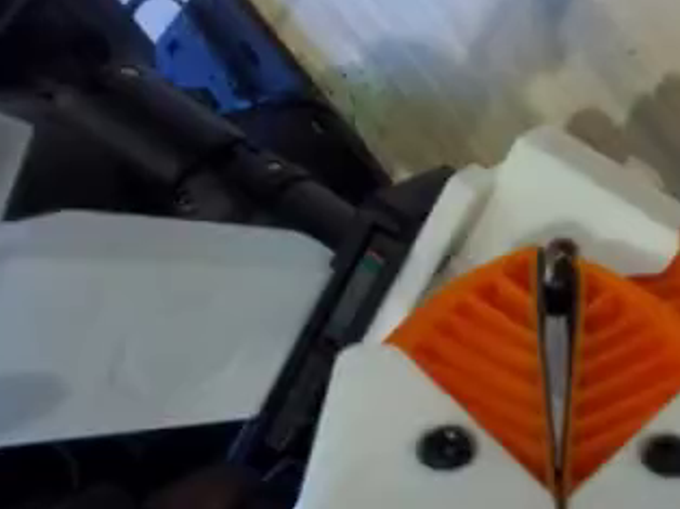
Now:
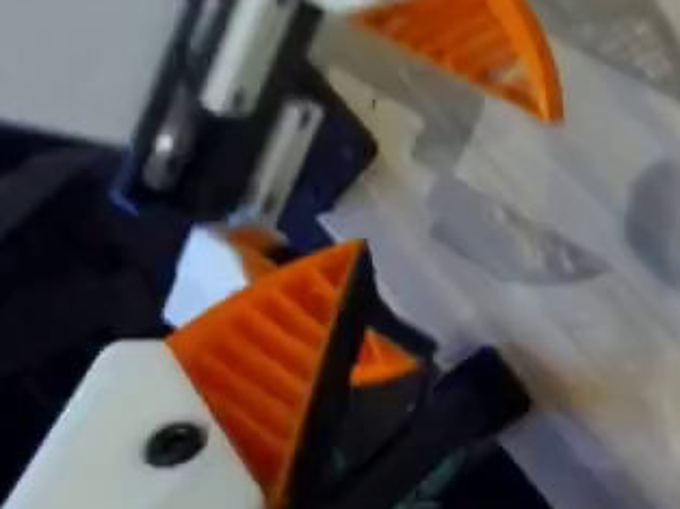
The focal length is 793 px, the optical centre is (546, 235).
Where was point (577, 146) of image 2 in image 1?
hidden
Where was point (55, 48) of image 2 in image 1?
[201, 357]
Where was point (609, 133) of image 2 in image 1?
out of view
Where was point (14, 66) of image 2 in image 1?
[158, 387]
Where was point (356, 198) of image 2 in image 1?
hidden
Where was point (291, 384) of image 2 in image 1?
on the gripper
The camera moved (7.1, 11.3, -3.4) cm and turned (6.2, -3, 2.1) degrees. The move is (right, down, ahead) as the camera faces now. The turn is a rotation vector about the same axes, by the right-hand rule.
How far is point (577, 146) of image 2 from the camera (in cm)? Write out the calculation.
In image 1: hidden, so can't triangulate
Depth by eye ≈ 42.4 cm
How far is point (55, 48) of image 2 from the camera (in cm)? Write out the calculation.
In image 1: (201, 357)
Lens distortion: small
Corrected for the turn = (201, 357) rotated by (-6.2, 3, -2.1) degrees = (248, 455)
Disparity in y = 455 - 48 = 407 px
Pixels from centre = 455 - 235 = 220 px
Depth = (focal length * move down - pixels from centre * move ahead) / disparity = (793 * 11.3 - 220 * (-3.4)) / 407 = (8960.9 - (-748)) / 407 = 9708.9 / 407 = 23.9 cm
